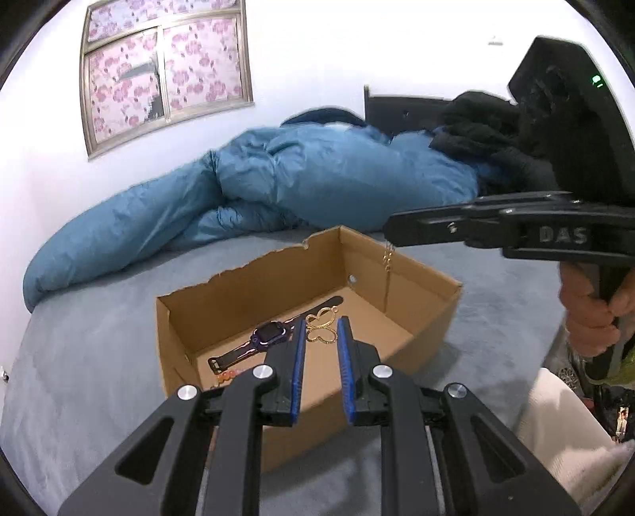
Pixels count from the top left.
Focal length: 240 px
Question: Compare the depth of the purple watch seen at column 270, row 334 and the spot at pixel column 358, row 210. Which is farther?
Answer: Probably the spot at pixel column 358, row 210.

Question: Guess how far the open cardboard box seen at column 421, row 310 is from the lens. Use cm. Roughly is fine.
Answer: The open cardboard box seen at column 421, row 310 sits about 29 centimetres away.

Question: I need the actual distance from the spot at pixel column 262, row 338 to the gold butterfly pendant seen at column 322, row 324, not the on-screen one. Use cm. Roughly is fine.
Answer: Estimated: 9 centimetres.

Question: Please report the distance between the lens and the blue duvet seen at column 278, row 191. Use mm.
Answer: Maybe 521 millimetres.

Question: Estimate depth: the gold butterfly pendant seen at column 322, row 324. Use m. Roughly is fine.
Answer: Roughly 0.36 metres from the viewpoint.

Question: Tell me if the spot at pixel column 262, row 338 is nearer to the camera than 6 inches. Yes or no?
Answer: No

